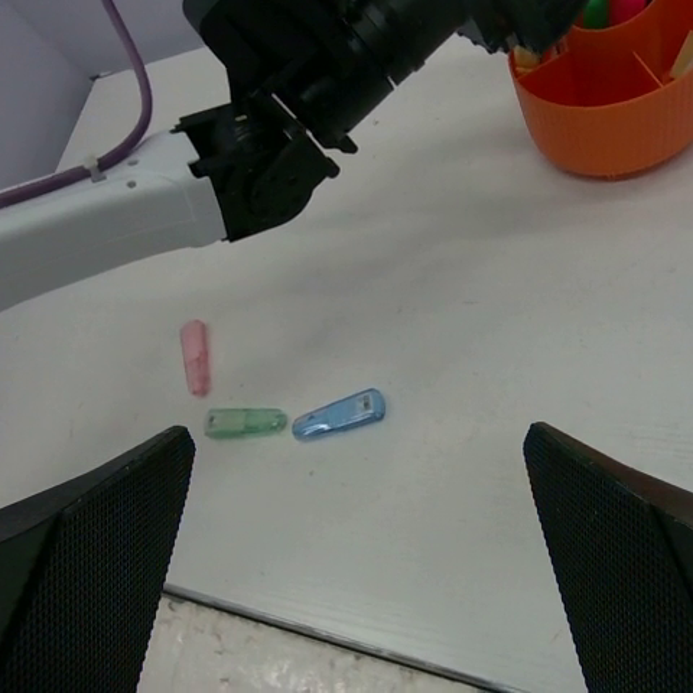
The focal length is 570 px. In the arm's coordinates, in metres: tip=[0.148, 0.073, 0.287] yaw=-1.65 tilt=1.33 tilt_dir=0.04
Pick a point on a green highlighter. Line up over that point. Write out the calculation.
Green highlighter: at (225, 425)
Going straight down, the gripper lands at: (546, 536)
Offset right in the image ≈ -0.271 m
Offset up in the image ≈ 0.111 m
Image right, in the arm's axes = (cos(yaw), sin(yaw)) = (cos(-1.65), sin(-1.65)) = (-0.079, -0.997)
Image up, in the arm's axes = (-sin(yaw), cos(yaw)) = (0.997, -0.079)
Move = offset right × image right + offset up × image up = -0.271 × (-0.079, -0.997) + 0.111 × (0.997, -0.079) = (0.132, 0.261) m
Target = tip + move = (0.148, 0.073) + (0.132, 0.261) = (0.280, 0.334) m
Length of the move = √(0.132² + 0.261²) = 0.292 m
Lined up before the move (within 0.02 m)? 0.292 ≥ 0.02, so no
